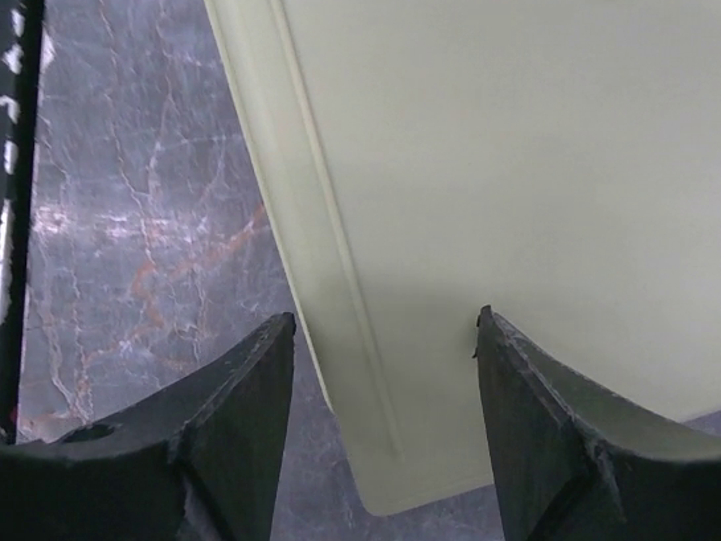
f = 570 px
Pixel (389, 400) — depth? 15.1 centimetres.
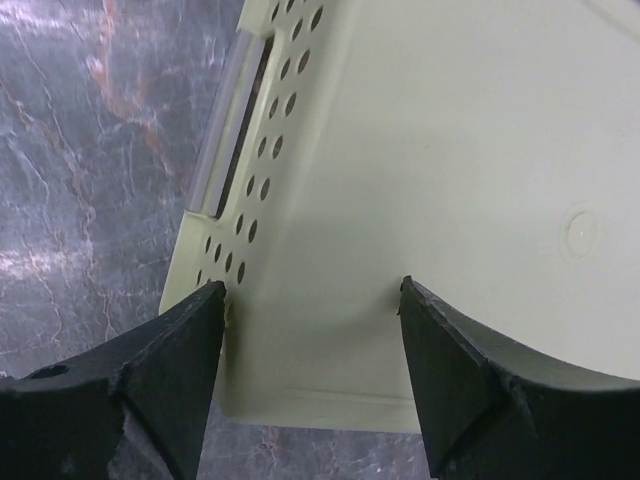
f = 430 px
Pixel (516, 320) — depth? 17.5 centimetres.
